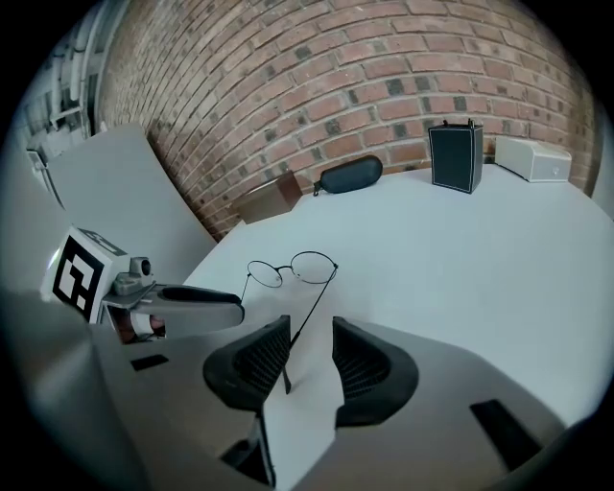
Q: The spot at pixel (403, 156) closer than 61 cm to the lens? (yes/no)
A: Yes
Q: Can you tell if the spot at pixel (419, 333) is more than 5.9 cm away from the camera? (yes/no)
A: Yes
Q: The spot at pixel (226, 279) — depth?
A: Approximately 28.4 cm
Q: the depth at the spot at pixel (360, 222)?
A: Approximately 24.8 cm
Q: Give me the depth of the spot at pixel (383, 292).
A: Approximately 14.2 cm
